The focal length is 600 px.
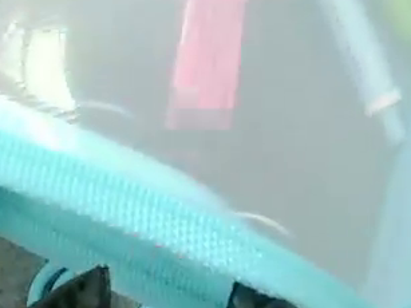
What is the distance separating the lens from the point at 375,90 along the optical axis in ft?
0.73

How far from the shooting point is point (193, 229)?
0.12 meters

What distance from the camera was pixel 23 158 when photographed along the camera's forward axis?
0.446 ft

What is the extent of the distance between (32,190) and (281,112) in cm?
10.5

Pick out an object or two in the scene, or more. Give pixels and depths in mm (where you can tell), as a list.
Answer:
- pouch (264, 101)
- stationery (210, 13): 219 mm
- light blue zipper (107, 209): 123 mm

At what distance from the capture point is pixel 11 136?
0.14m

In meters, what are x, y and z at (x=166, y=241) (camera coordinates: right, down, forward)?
(-0.008, 0.018, 0.120)

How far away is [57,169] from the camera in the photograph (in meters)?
0.13

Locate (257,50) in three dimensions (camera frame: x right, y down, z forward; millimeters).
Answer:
(18, -36, 215)

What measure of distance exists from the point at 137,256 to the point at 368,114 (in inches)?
4.16

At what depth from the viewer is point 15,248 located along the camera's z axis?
238 millimetres

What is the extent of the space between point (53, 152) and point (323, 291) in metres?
0.07

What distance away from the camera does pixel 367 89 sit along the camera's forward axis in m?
0.22

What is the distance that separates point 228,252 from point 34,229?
0.221 feet

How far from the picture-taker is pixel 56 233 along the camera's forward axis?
0.16 metres
